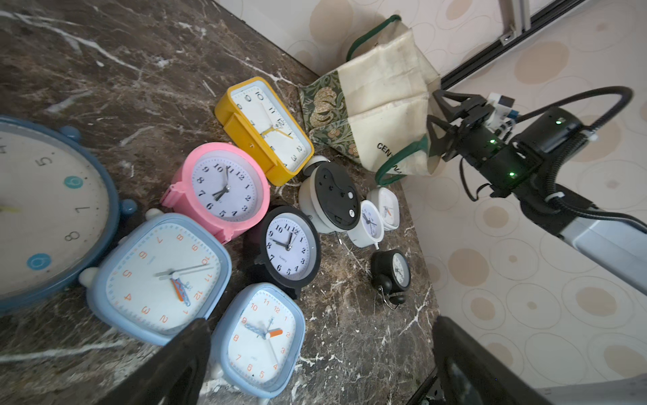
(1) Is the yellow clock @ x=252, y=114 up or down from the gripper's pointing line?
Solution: To aim directly at the yellow clock @ x=252, y=114, the end effector must shift, in its own frame, up.
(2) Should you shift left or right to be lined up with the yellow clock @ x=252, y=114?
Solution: From what I can see, left.
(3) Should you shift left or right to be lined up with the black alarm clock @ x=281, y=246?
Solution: From what I can see, left.
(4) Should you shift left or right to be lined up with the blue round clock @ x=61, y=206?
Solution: From what I can see, left.
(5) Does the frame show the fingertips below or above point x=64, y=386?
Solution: The fingertips appear above point x=64, y=386 in the frame.
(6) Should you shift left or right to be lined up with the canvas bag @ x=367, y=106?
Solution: From what I can see, right.
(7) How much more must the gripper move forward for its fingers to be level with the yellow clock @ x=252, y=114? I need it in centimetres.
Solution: 29.9 centimetres or so.
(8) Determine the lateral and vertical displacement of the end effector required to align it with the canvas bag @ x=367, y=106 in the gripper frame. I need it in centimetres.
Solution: The sideways and vertical offset from the gripper's axis to the canvas bag @ x=367, y=106 is 9.2 centimetres to the right and 4.4 centimetres up.
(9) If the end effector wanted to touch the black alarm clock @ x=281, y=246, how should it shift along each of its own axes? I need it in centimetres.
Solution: Move the gripper 5.2 centimetres to the left, 9.9 centimetres down and 18.4 centimetres forward.
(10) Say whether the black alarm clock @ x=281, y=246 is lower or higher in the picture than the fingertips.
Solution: In the picture, the black alarm clock @ x=281, y=246 appears higher than the fingertips.
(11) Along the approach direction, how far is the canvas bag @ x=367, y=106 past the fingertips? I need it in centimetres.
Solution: 41.6 centimetres or so.
